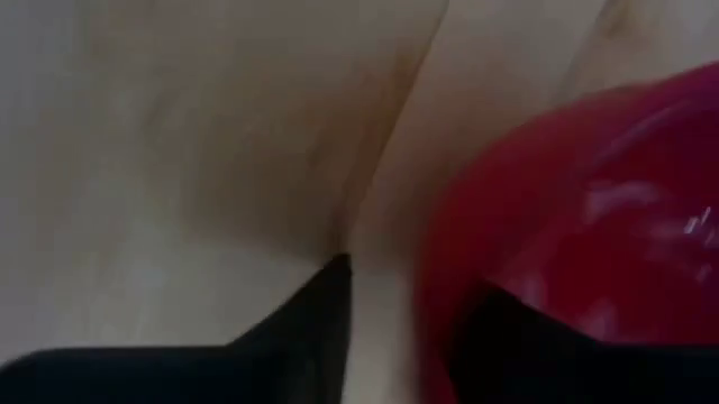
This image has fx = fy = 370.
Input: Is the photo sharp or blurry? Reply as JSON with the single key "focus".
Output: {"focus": "blurry"}
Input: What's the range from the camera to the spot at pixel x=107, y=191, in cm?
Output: 8.5 cm
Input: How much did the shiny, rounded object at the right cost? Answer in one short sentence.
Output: The photo can't show what it cost.
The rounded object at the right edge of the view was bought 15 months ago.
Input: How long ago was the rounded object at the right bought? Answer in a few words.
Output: 15 months ago
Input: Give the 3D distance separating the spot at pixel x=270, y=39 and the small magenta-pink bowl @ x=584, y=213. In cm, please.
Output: 10.3 cm
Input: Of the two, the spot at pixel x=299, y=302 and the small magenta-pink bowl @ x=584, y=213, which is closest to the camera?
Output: the spot at pixel x=299, y=302
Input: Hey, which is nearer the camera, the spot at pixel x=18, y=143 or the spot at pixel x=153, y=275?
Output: the spot at pixel x=18, y=143
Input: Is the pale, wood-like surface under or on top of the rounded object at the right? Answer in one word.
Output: Under
